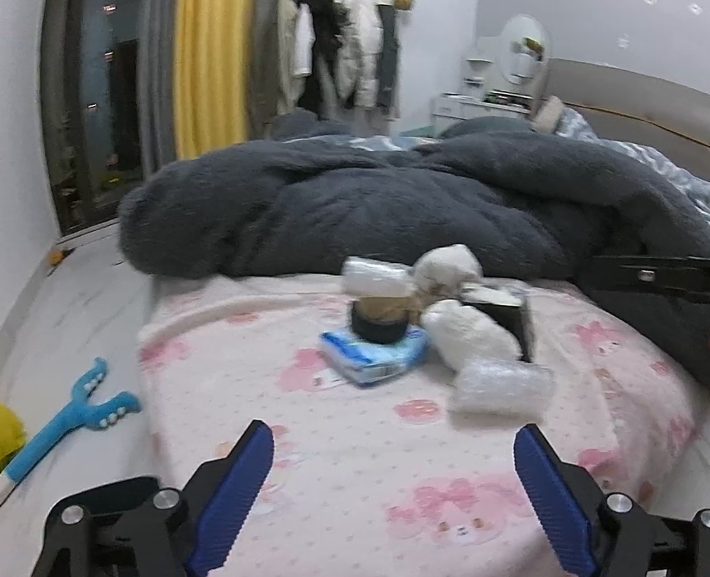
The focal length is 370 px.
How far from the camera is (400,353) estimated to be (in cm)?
26.3

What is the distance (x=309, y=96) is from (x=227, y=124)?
1.558 feet

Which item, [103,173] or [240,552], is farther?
[103,173]

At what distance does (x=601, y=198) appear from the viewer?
1.079 ft

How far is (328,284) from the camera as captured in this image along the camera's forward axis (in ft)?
1.233

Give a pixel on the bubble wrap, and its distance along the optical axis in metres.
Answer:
[504,390], 0.202 metres

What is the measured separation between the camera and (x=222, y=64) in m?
1.631

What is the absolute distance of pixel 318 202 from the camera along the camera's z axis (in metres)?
0.405

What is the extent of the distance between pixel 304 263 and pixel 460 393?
0.242m

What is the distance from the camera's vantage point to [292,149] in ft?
1.419

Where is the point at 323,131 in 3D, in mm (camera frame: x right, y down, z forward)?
(-76, -348, 756)

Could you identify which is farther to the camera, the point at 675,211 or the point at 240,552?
the point at 675,211

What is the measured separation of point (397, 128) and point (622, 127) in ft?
4.890

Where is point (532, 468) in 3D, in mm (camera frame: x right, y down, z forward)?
(52, 53, 89)

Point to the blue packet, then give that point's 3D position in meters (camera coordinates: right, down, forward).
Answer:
(373, 355), at (0.013, 0.048, 0.258)

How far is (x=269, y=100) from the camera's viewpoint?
170.4cm

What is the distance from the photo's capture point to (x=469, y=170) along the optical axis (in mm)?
499

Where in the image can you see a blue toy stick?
[63, 417]

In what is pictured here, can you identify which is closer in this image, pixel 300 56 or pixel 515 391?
pixel 515 391

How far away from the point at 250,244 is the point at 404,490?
0.296 m
